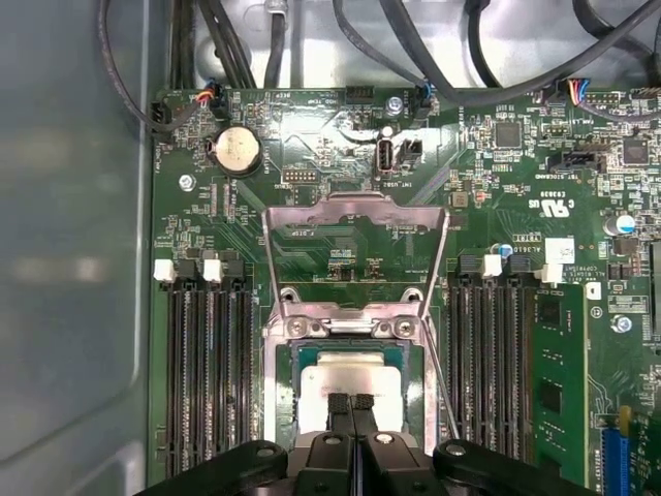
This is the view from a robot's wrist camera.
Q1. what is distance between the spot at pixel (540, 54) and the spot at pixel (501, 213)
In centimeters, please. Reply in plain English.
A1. 8.7 cm or so.

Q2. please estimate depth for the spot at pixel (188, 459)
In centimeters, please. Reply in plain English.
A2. It's 17.9 cm away.

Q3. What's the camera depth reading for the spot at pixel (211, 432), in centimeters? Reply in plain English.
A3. Somewhere near 17.9 cm.

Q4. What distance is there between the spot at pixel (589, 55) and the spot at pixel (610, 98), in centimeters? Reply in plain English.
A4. Straight line: 2.7 cm.

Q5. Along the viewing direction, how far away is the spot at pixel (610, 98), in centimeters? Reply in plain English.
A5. The depth is 18.6 cm.

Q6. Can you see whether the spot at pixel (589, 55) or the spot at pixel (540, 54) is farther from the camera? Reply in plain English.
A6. The spot at pixel (540, 54) sits farther back.

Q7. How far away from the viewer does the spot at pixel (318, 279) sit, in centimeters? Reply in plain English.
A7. That's 18.4 cm.

